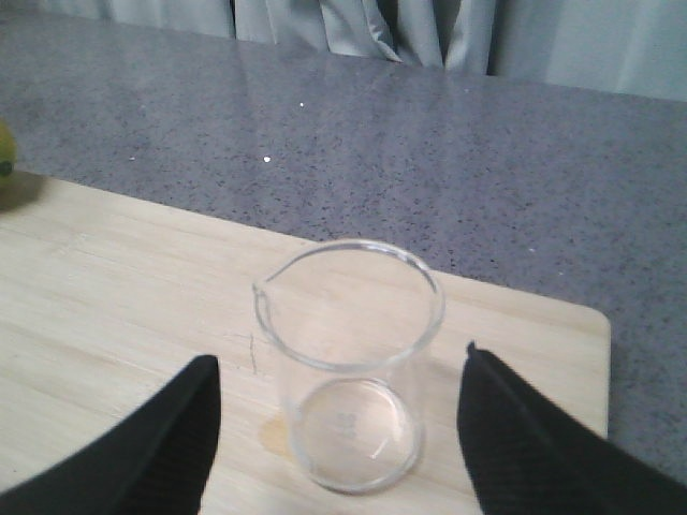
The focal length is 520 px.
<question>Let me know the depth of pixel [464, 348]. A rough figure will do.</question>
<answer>20cm</answer>
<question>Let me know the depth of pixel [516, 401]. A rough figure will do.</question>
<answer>9cm</answer>
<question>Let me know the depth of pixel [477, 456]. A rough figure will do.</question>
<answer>10cm</answer>
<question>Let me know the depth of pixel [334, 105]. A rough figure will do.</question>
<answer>44cm</answer>
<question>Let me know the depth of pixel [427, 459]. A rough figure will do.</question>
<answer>16cm</answer>
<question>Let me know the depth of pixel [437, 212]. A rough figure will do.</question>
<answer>31cm</answer>
